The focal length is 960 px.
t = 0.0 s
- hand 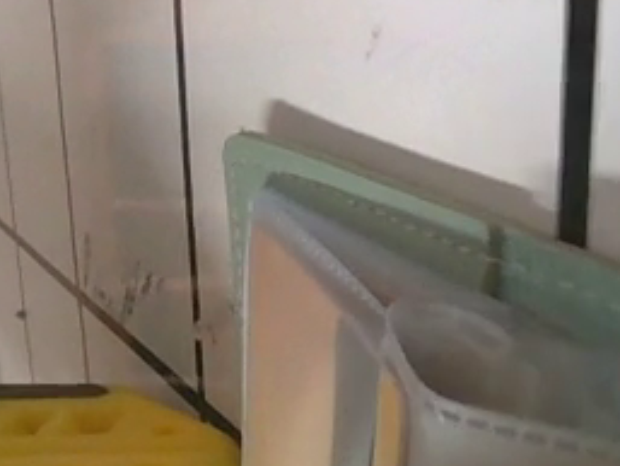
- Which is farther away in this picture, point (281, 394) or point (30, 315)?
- point (30, 315)
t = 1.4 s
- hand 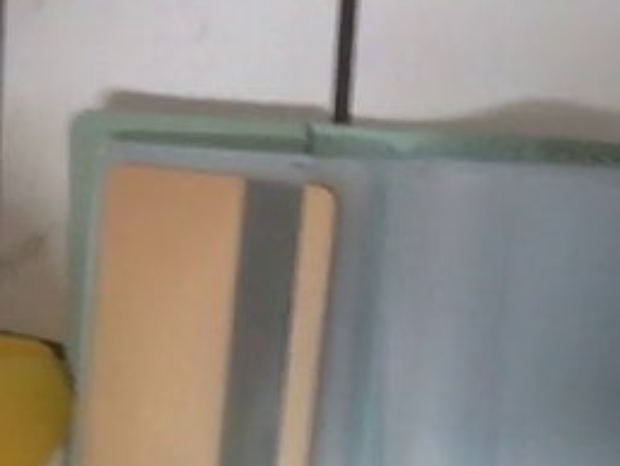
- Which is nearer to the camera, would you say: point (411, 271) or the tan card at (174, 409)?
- Point (411, 271) sits closer.
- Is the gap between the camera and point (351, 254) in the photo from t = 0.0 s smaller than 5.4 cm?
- No
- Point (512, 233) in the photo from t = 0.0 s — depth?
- That's 8.4 cm.
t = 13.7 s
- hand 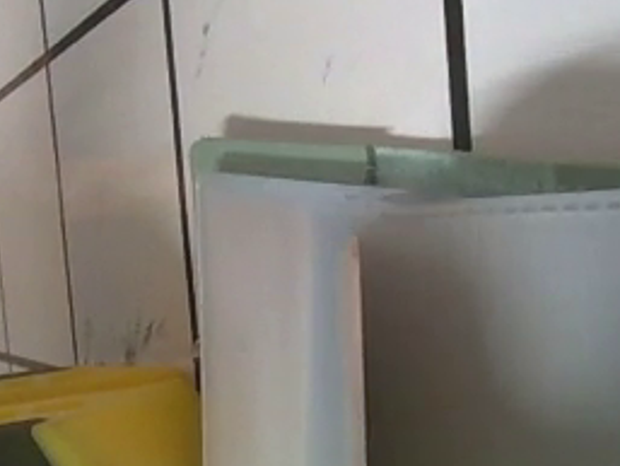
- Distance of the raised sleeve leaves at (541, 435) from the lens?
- I'd estimate 9.7 cm.
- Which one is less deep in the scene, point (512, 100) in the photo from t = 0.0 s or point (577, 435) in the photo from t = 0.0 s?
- It looks like point (577, 435) in the photo from t = 0.0 s is nearer.
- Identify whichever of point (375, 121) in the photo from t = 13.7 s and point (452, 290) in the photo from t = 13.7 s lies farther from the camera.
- Point (375, 121) in the photo from t = 13.7 s, by depth.
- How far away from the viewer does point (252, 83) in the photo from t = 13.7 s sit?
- Maybe 18.2 cm.
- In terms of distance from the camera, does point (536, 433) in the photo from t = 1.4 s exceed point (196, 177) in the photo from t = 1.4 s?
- No
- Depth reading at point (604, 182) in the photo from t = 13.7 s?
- I'd say 10.7 cm.
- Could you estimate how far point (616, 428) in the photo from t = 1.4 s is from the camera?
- 12.0 cm, roughly.
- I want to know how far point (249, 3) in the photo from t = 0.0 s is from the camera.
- 13.6 cm, roughly.
